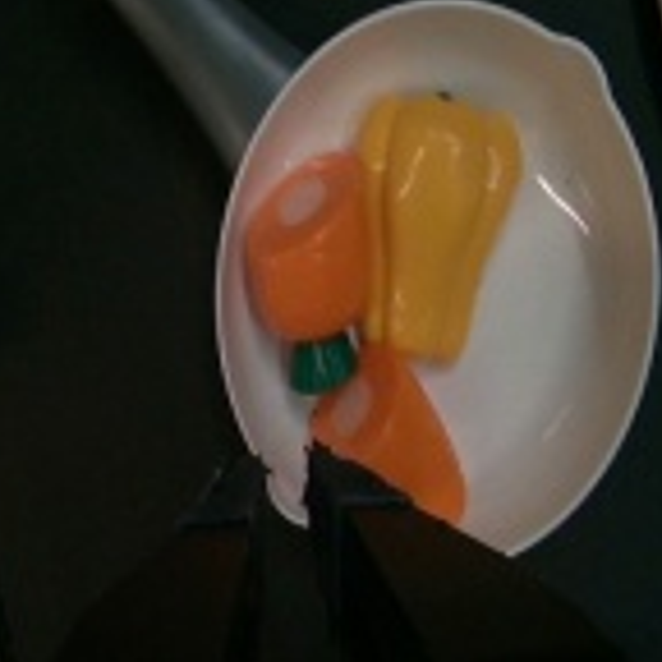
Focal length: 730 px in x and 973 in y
The distance from the camera to the pan located at 604,374 is 20.9 centimetres.
The pan located at 604,374 and the surface at 452,439 sit about 4.5 centimetres from each other.
The depth of the surface at 85,439 is 24.7 centimetres.
The surface at 452,439 has a depth from the camera of 22.8 centimetres.
Comparing the surface at 227,452 and the surface at 434,213, the more distant object is the surface at 227,452.
Seen from the camera, the surface at 365,365 lies at a depth of 21.9 centimetres.
